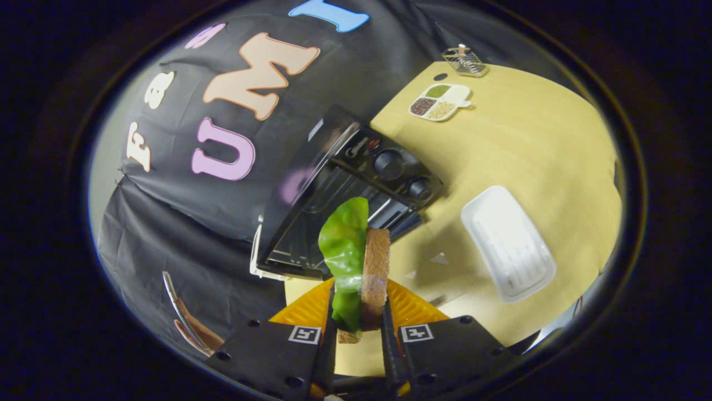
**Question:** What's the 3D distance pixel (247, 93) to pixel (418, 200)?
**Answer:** 25.7 inches.

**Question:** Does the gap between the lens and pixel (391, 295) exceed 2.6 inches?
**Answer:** Yes.

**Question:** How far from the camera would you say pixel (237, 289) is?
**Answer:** 26.6 inches.

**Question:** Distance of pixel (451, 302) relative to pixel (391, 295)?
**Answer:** 6.5 inches.

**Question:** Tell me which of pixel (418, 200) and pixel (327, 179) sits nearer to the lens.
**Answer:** Pixel (327, 179).

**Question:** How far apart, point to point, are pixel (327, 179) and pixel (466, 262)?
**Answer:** 8.8 inches.

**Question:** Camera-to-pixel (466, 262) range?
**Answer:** 8.4 inches.

